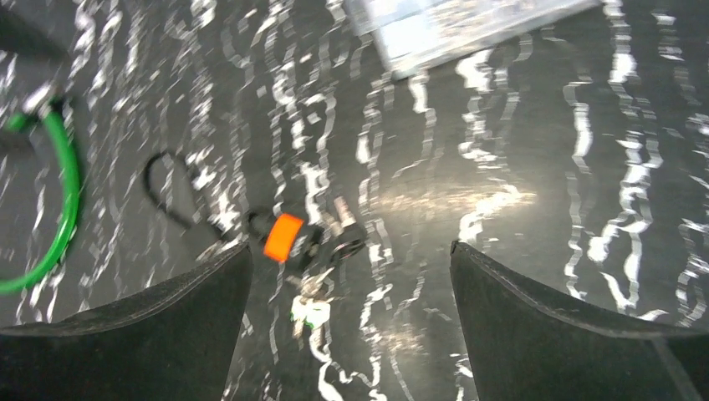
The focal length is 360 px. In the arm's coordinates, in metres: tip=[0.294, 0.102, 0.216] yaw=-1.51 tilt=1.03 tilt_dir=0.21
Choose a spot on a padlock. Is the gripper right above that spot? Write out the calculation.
Padlock: at (285, 236)
Where the gripper would land: (396, 251)
Gap right in the picture ≈ -0.102 m
Gap up in the picture ≈ 0.014 m
Picture right, in the arm's axes = (cos(yaw), sin(yaw)) = (cos(-1.51), sin(-1.51)) = (0.061, -0.998)
Picture up, in the arm's axes = (-sin(yaw), cos(yaw)) = (0.998, 0.061)
Move = gap right × picture right + gap up × picture up = -0.102 × (0.061, -0.998) + 0.014 × (0.998, 0.061) = (0.008, 0.103) m
Goal = tip + move = (0.294, 0.102) + (0.008, 0.103) = (0.302, 0.205) m
Distance to move = √(0.008² + 0.103²) = 0.103 m
Lined up (within 0.02 m)? 0.103 ≥ 0.02, so no
